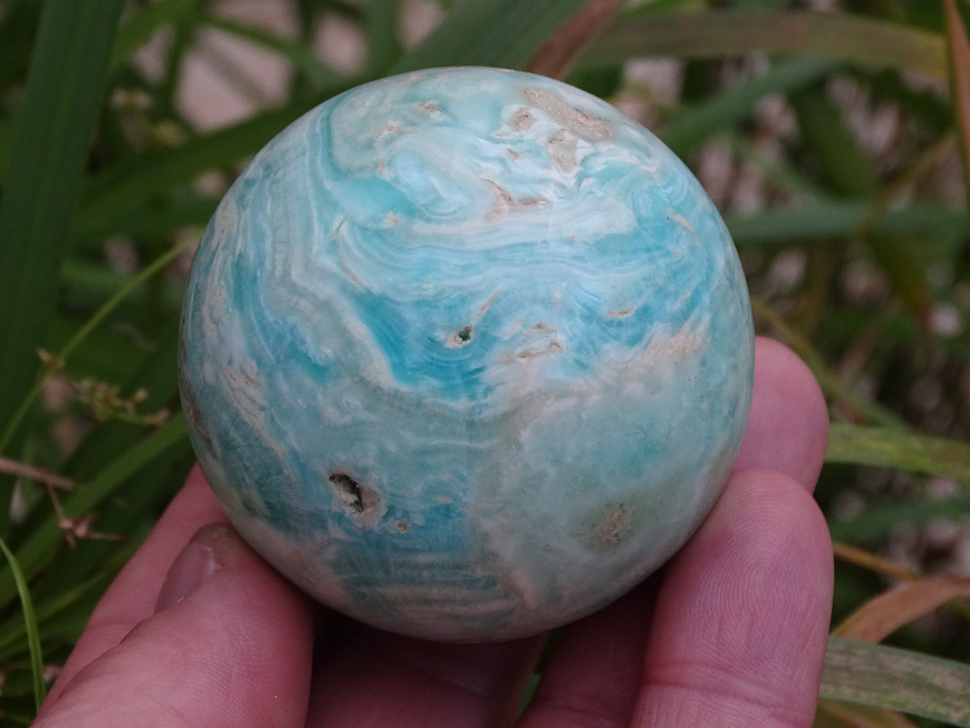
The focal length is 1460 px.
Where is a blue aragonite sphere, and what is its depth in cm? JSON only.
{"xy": [468, 355], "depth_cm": 15.2}
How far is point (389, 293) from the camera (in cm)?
15.3
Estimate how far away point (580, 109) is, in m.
0.168
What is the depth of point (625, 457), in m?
0.155
